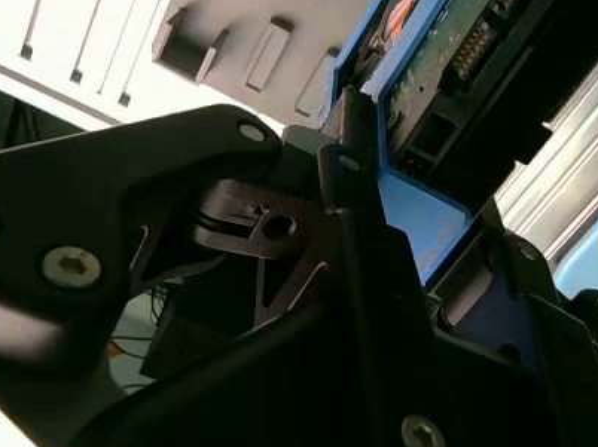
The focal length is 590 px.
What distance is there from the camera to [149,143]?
3.89 inches

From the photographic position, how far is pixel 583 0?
0.113 meters

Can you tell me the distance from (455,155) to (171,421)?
0.093 m

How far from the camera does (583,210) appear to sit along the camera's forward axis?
507 millimetres

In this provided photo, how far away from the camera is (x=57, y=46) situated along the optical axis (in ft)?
1.547

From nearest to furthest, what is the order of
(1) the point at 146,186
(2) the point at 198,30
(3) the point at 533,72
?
(1) the point at 146,186, (3) the point at 533,72, (2) the point at 198,30

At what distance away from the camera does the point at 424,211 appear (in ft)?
0.445

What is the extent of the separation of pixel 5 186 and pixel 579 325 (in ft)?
0.307

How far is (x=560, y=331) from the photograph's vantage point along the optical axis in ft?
0.321

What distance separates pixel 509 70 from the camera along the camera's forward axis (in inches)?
4.85

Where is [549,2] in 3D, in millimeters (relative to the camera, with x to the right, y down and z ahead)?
(52, -46, 115)

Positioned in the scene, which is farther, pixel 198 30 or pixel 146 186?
pixel 198 30

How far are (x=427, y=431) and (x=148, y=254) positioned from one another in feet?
0.175

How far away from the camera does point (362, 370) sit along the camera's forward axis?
7.5 cm

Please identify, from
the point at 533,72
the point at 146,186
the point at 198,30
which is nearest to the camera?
the point at 146,186

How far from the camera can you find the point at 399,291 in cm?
9.0

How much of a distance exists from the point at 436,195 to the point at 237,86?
35.4cm

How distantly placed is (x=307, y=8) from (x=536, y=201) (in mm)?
260

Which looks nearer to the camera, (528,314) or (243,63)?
(528,314)

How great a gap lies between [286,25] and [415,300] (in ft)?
1.243

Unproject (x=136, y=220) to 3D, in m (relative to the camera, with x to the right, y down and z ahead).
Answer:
(-0.025, -0.001, 0.094)

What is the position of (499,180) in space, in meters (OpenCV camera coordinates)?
(0.048, -0.010, 0.136)

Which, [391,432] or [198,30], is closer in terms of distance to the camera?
[391,432]
